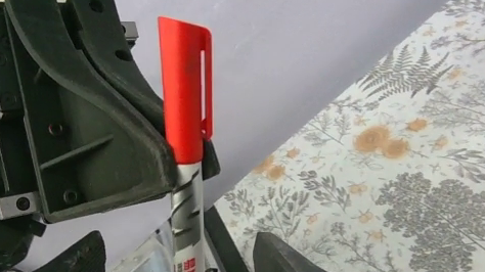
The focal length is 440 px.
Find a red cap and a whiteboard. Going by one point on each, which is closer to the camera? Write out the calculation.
Red cap: pixel (186, 39), depth ≈ 11.9 cm
Whiteboard: pixel (307, 3), depth ≈ 62.6 cm
Compare the depths: 11.9 < 62.6
Closer: red cap
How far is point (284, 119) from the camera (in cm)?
71.1
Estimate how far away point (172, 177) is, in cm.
13.2
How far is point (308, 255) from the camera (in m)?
0.519
